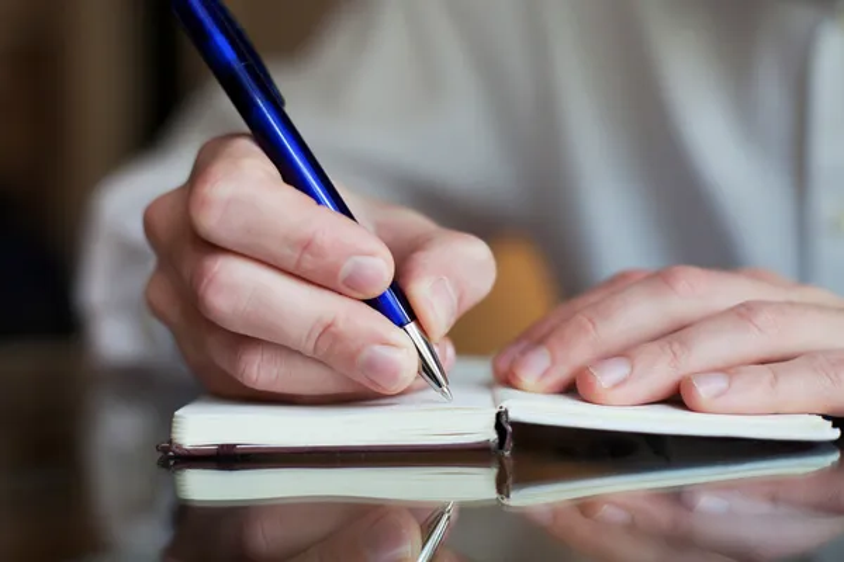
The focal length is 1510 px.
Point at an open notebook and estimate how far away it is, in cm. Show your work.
Location: (452, 422)
Endpoints: (170, 433), (829, 422)
Size in pixels = √((829 − 170)² + (433 − 422)²) = 659 px
Actual size ≈ 18.3 cm
Depth = focal length × actual size ÷ size in pixels = 1510 × 18.3 ÷ 659 = 41.9 cm
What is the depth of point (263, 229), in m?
0.43
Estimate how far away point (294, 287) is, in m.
0.44
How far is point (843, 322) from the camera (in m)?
0.47
